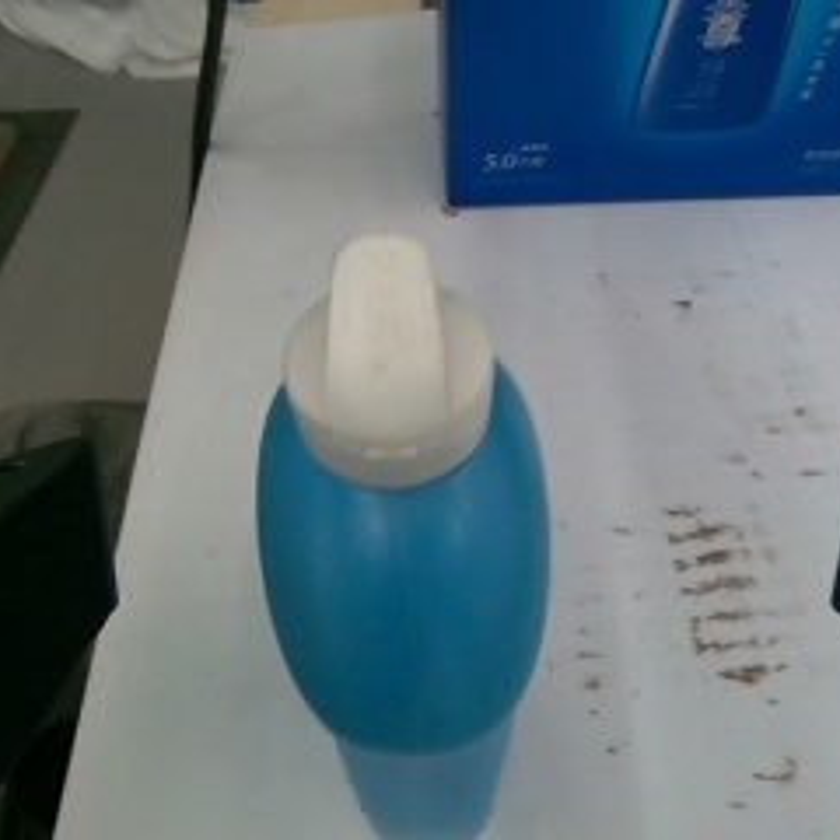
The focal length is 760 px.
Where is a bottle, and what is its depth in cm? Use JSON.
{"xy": [400, 460], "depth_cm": 11.3}
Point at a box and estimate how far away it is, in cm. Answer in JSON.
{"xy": [621, 99], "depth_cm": 36.9}
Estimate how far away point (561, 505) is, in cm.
31.2
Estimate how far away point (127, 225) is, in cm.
143.1
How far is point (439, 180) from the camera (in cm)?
43.9
